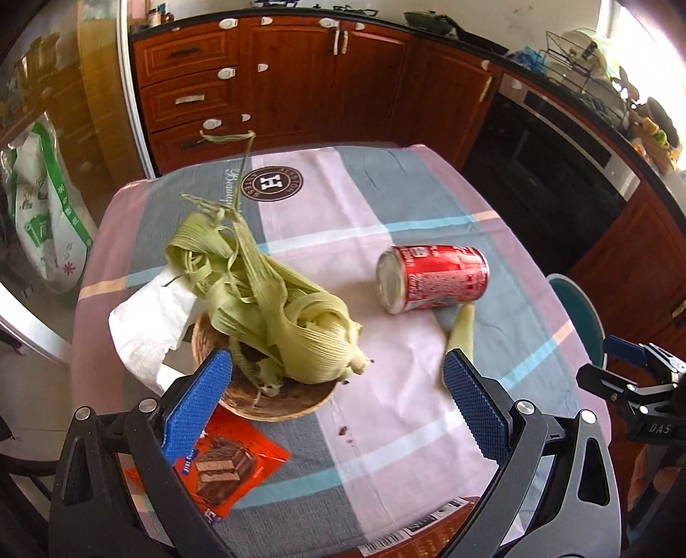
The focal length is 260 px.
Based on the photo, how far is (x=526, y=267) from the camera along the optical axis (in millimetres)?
300

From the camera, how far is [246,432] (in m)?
0.154

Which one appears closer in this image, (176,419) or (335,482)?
(176,419)

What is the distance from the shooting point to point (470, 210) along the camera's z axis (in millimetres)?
351

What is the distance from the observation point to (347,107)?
1078 mm

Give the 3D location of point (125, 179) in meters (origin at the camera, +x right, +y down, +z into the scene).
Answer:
(-0.858, -0.405, 0.766)

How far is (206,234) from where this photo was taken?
158mm

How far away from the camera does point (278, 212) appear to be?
0.290 metres

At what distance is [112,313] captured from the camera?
0.413ft

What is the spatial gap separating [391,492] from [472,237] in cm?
30.8

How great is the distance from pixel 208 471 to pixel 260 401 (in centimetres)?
6.4

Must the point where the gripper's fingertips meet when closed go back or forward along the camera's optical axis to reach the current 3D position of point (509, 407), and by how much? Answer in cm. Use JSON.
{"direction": "back", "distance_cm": 6.7}

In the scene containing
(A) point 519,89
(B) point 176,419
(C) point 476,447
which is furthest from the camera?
(A) point 519,89

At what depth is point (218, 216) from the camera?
16.8cm

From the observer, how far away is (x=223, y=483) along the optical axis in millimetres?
117

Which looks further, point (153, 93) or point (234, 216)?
point (153, 93)

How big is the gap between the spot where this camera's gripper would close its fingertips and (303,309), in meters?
0.033

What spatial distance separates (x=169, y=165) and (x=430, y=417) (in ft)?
4.226

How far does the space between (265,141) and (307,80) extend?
1.149 ft

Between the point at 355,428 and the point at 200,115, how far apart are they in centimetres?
117.8

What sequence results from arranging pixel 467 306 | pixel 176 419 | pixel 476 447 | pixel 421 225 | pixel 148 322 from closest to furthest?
1. pixel 176 419
2. pixel 148 322
3. pixel 476 447
4. pixel 467 306
5. pixel 421 225

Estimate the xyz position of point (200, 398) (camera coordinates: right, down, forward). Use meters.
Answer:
(-0.049, 0.043, 0.080)

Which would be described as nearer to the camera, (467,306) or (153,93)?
(467,306)

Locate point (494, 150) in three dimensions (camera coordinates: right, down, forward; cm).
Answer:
(60.1, -48.3, 77.4)

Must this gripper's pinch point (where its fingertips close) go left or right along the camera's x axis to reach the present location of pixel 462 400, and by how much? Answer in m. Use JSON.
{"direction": "right", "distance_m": 0.050}

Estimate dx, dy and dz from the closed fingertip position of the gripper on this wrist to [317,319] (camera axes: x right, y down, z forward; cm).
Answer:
(-1.0, -1.1, 1.9)

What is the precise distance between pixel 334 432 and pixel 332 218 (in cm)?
22.0
